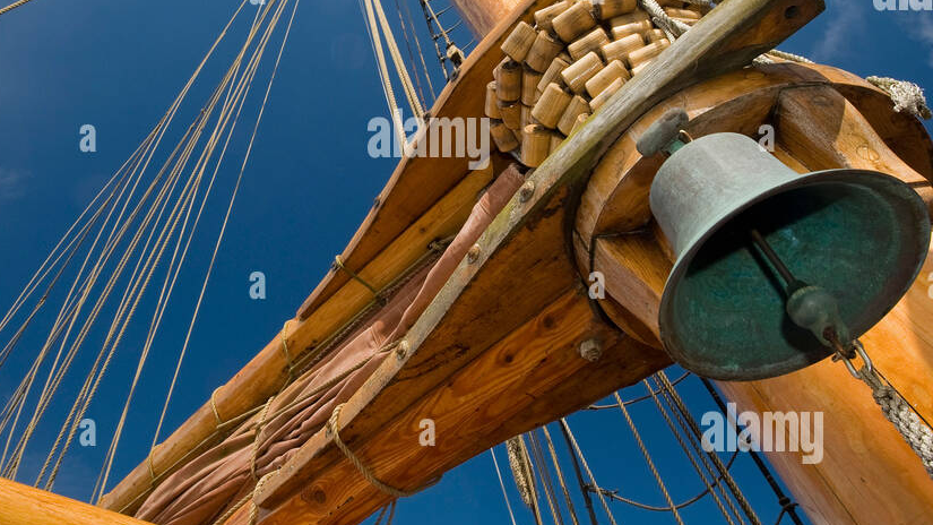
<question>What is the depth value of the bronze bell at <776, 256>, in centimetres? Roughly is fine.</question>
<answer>72 centimetres</answer>
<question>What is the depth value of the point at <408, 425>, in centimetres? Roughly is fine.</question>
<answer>108 centimetres</answer>
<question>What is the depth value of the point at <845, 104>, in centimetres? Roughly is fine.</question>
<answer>85 centimetres</answer>
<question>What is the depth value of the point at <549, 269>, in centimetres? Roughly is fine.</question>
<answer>95 centimetres</answer>
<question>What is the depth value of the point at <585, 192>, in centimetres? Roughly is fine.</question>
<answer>90 centimetres</answer>
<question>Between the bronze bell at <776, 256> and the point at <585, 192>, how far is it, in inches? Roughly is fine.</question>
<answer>9 inches</answer>
